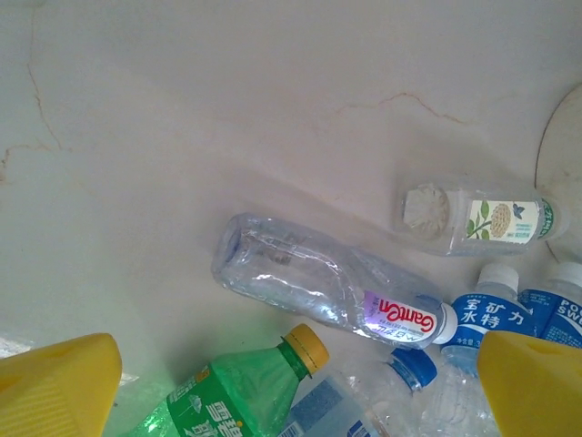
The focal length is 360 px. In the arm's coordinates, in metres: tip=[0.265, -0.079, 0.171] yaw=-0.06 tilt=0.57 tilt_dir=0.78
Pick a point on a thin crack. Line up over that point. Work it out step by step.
Thin crack: pixel (380, 104)
Where the gripper would land: (212, 273)
Error right in the image ≈ 0.138 m
Error up in the image ≈ 0.117 m
Image right, in the arm's axes = (cos(yaw), sin(yaw)) = (cos(-0.06), sin(-0.06)) = (0.998, -0.060)
Image up, in the arm's axes = (-sin(yaw), cos(yaw)) = (0.060, 0.998)
Move = error right · image right + error up · image up = 0.138 · (0.998, -0.060) + 0.117 · (0.060, 0.998) = (0.145, 0.108) m
New position = tip + move = (0.265, -0.079) + (0.145, 0.108) = (0.410, 0.029) m
Length of the move = √(0.145² + 0.108²) = 0.181 m
Already lined up (within 0.02 m)? 0.181 ≥ 0.02, so no
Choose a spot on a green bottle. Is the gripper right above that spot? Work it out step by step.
Green bottle: pixel (241, 395)
Where the gripper would land: (212, 273)
Error right in the image ≈ 0.012 m
Error up in the image ≈ -0.067 m
Image right, in the arm's axes = (cos(yaw), sin(yaw)) = (cos(-0.06), sin(-0.06)) = (0.998, -0.060)
Image up, in the arm's axes = (-sin(yaw), cos(yaw)) = (0.060, 0.998)
Move = error right · image right + error up · image up = 0.012 · (0.998, -0.060) + (-0.067) · (0.060, 0.998) = (0.008, -0.068) m
New position = tip + move = (0.265, -0.079) + (0.008, -0.068) = (0.273, -0.147) m
Length of the move = √(0.008² + (-0.068)²) = 0.068 m
Lined up (within 0.02 m)? 0.068 ≥ 0.02, so no
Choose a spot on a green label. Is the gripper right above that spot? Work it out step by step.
Green label: pixel (203, 411)
Where the gripper would land: (212, 273)
Error right in the image ≈ -0.009 m
Error up in the image ≈ -0.073 m
Image right, in the arm's axes = (cos(yaw), sin(yaw)) = (cos(-0.06), sin(-0.06)) = (0.998, -0.060)
Image up, in the arm's axes = (-sin(yaw), cos(yaw)) = (0.060, 0.998)
Move = error right · image right + error up · image up = -0.009 · (0.998, -0.060) + (-0.073) · (0.060, 0.998) = (-0.013, -0.072) m
New position = tip + move = (0.265, -0.079) + (-0.013, -0.072) = (0.252, -0.151) m
Length of the move = √((-0.013)² + (-0.072)²) = 0.073 m
Lined up (within 0.02 m)? 0.073 ≥ 0.02, so no
